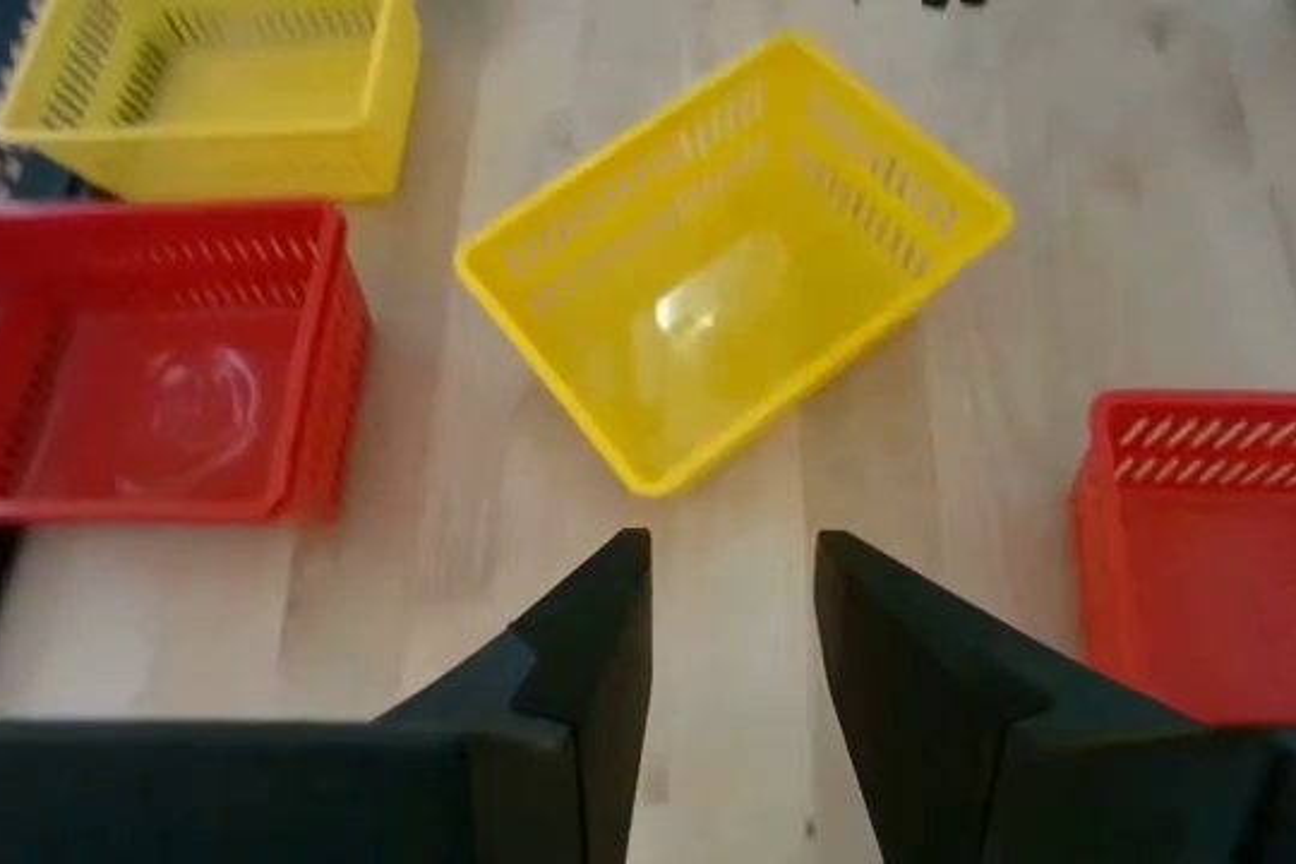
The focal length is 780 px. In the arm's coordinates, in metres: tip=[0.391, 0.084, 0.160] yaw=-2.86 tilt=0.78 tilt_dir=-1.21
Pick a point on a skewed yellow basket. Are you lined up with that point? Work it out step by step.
Skewed yellow basket: pixel (697, 272)
Spot straight below the gripper: (730, 697)
Offset right in the image ~ -0.007 m
Offset up in the image ~ 0.162 m
Image right, in the arm's axes = (cos(yaw), sin(yaw)) = (cos(-2.86), sin(-2.86)) = (-0.961, -0.278)
Image up, in the arm's axes = (-sin(yaw), cos(yaw)) = (0.278, -0.961)
Move = offset right * image right + offset up * image up = -0.007 * (-0.961, -0.278) + 0.162 * (0.278, -0.961) = (0.052, -0.154) m
New position = tip + move = (0.391, 0.084) + (0.052, -0.154) = (0.443, -0.070) m
Length of the move = sqrt(0.052**2 + (-0.154)**2) = 0.163 m
Lined up (within 0.02 m)? 0.163 >= 0.02, so no
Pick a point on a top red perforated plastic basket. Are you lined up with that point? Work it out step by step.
Top red perforated plastic basket: pixel (128, 356)
Spot straight below the gripper: (730, 697)
Offset right in the image ~ -0.236 m
Offset up in the image ~ 0.130 m
Image right, in the arm's axes = (cos(yaw), sin(yaw)) = (cos(-2.86), sin(-2.86)) = (-0.961, -0.278)
Image up, in the arm's axes = (-sin(yaw), cos(yaw)) = (0.278, -0.961)
Move = offset right * image right + offset up * image up = -0.236 * (-0.961, -0.278) + 0.130 * (0.278, -0.961) = (0.263, -0.059) m
New position = tip + move = (0.391, 0.084) + (0.263, -0.059) = (0.654, 0.025) m
Length of the move = sqrt(0.263**2 + (-0.059)**2) = 0.270 m
Lined up (within 0.02 m)? 0.270 >= 0.02, so no
